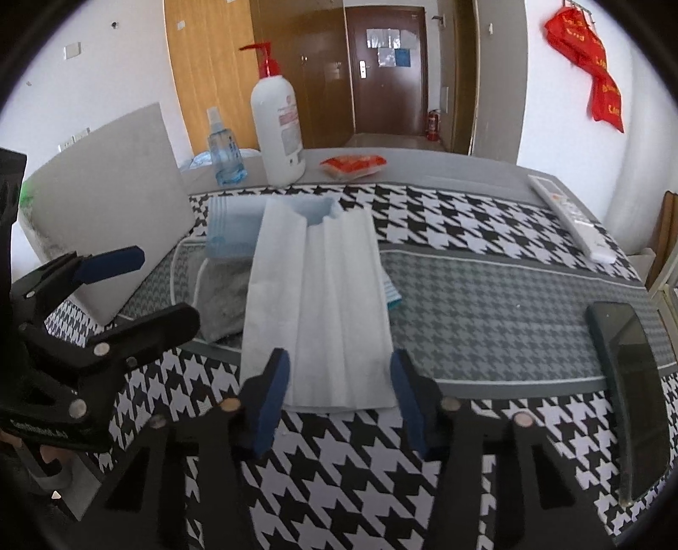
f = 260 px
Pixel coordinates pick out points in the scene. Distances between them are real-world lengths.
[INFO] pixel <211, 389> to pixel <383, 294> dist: 0.11 m.
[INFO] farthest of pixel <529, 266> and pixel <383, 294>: Pixel <529, 266>.
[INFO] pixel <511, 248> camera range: 0.20 m.
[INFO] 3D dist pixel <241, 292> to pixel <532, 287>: 0.22 m.
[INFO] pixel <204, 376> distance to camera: 0.14 m.
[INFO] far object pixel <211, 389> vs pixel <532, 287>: Pixel <532, 287>.
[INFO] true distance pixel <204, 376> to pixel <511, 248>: 0.26 m.
